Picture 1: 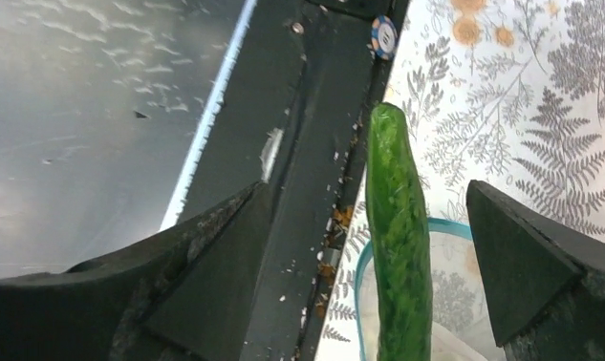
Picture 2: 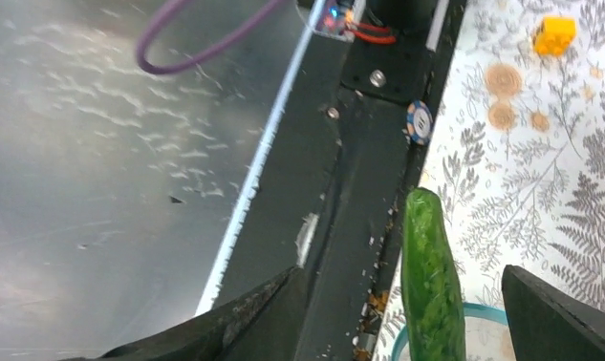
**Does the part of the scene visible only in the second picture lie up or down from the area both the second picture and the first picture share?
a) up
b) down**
a

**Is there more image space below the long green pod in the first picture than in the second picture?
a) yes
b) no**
a

